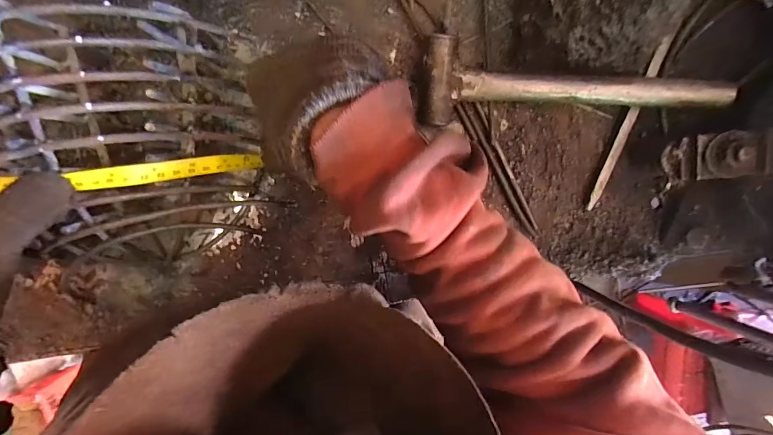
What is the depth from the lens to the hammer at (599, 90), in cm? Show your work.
Edges: (426, 66), (736, 98)
Physical span parallel to the image plane ≈ 26.1 cm
Span in pixels = sqrt((736 - 426)^2 + (98 - 66)^2) = 312 px
Focal length ≈ 370 px
Depth = focal length * physical span / span in pixels = 370 * 26.1 / 312 = 31.0 cm
